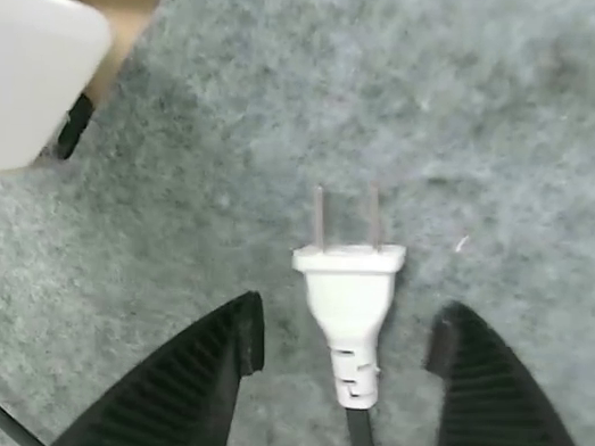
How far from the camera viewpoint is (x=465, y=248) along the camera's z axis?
0.121 m

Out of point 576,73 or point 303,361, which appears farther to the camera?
point 303,361

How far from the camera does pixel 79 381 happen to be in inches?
6.41

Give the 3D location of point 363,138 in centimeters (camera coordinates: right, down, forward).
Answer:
(1.6, -2.1, 12.4)

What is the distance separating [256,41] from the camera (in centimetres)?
12.8

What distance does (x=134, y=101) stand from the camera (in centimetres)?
14.1

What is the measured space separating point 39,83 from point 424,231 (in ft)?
0.298

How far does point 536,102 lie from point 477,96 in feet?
0.041

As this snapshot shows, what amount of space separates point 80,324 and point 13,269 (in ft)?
0.095

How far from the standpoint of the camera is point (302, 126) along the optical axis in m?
0.128

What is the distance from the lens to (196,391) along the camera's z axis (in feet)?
0.311

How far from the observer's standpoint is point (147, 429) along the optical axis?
0.278ft

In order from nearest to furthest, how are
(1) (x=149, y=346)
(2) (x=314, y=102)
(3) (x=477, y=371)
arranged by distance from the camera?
(3) (x=477, y=371) → (2) (x=314, y=102) → (1) (x=149, y=346)

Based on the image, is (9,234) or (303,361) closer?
(303,361)

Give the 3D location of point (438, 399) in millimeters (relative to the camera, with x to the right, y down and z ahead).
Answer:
(35, 44, 129)

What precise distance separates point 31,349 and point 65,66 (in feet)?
0.333

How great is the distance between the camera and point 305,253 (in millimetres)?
129
